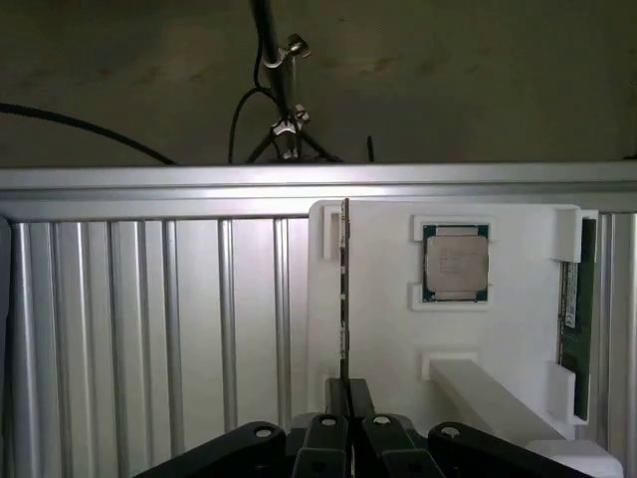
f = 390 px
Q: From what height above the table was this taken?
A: 281 millimetres
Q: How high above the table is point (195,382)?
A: 0 millimetres
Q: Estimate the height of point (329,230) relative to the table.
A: 28 millimetres
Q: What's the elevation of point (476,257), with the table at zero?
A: 24 millimetres
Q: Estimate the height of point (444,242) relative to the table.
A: 24 millimetres
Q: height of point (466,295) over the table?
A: 22 millimetres
